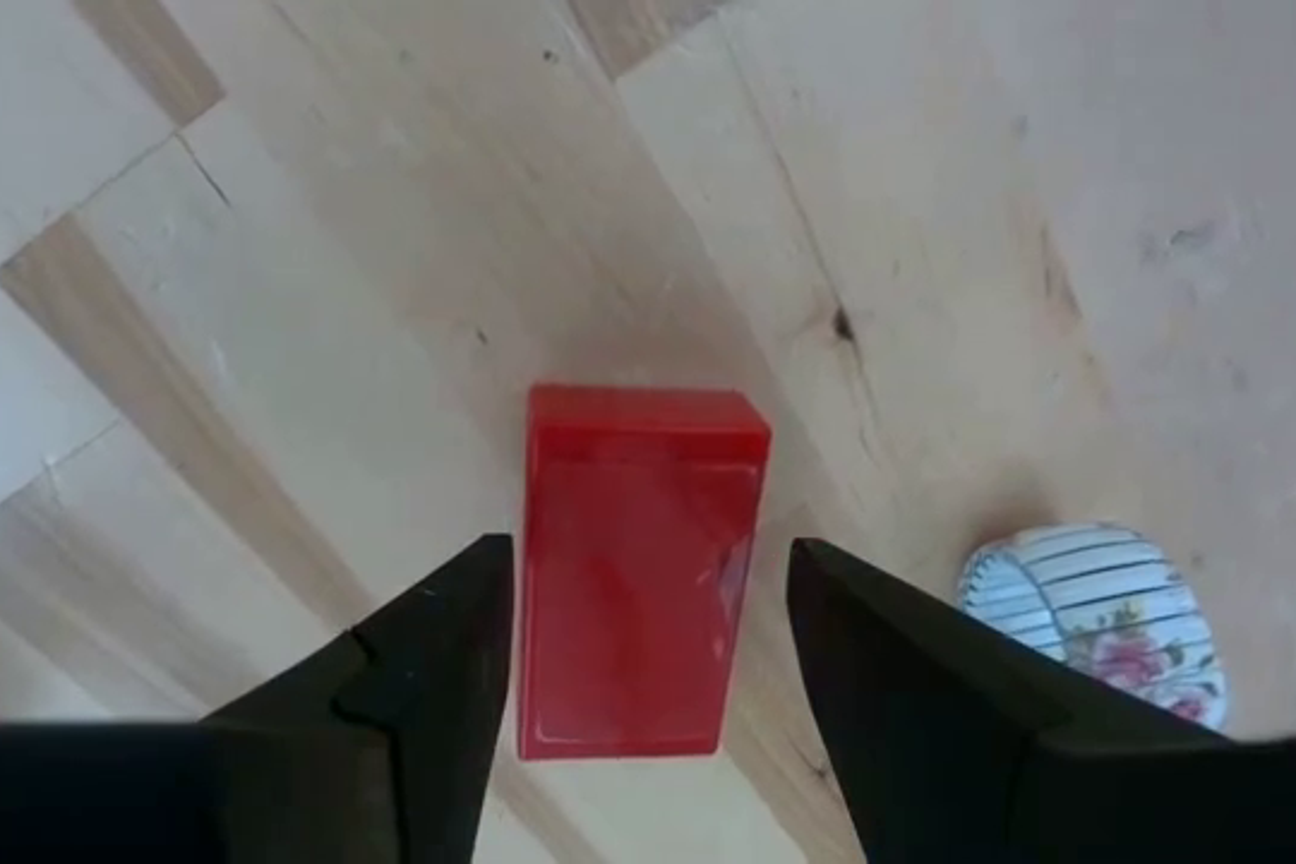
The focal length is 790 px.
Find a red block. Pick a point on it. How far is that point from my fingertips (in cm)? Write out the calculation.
Where the fingertips would meet: pixel (656, 571), depth ≈ 10.9 cm
Red block: pixel (637, 570), depth ≈ 11.7 cm
Ahead = object depth − fingertip depth = 11.7 − 10.9 = 0.8 cm
Right of the fingertips ≈ -0.2 cm
Down from the fingertips ≈ 0.1 cm
Total distance = √(ahead² + right² + down²) = √(0.8² + (-0.2)² + 0.1²) = 0.8 cm
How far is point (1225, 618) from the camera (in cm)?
15.0
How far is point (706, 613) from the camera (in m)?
0.120
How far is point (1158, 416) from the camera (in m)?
0.132
